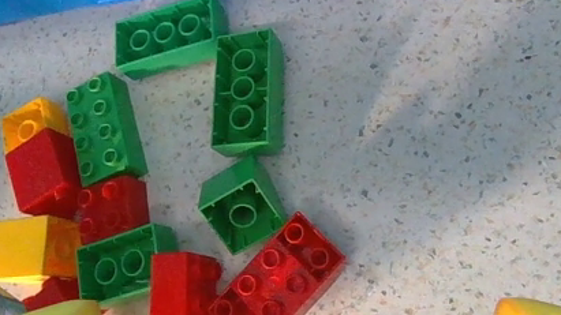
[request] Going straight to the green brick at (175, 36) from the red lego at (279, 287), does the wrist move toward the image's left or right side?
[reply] left
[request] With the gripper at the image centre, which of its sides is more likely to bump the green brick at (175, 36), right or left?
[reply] left
